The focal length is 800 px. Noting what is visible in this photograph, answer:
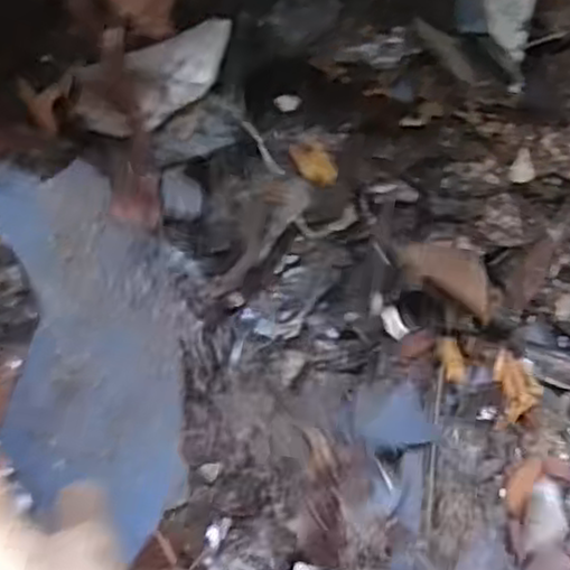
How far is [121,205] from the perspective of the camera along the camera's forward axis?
1.877 ft

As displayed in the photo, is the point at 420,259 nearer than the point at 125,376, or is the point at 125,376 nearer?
the point at 125,376

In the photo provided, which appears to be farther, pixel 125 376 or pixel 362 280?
pixel 362 280

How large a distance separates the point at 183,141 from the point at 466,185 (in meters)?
0.281

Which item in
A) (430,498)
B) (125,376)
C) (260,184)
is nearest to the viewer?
(125,376)

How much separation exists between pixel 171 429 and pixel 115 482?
0.207 ft

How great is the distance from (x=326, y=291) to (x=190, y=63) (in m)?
0.285

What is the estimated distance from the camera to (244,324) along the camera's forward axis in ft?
2.491

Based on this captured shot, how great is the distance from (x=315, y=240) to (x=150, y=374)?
0.886ft

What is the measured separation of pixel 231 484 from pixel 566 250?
410 millimetres

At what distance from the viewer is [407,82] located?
0.697 meters

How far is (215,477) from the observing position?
0.793 metres

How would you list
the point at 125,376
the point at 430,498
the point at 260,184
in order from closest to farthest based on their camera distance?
the point at 125,376 → the point at 260,184 → the point at 430,498

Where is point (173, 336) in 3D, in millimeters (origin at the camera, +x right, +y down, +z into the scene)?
(-76, 36, 575)

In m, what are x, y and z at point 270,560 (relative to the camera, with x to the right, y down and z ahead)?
(-0.012, 0.264, 0.777)

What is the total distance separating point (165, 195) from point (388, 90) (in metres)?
0.227

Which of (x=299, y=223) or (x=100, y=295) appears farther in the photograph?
(x=299, y=223)

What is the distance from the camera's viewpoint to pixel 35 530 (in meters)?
0.397

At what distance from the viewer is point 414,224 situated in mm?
780

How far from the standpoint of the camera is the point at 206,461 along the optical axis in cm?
79.4

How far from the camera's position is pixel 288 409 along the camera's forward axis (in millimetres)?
771

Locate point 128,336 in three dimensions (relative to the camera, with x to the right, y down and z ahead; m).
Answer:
(-0.102, 0.034, 0.554)

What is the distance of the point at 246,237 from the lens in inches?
27.50
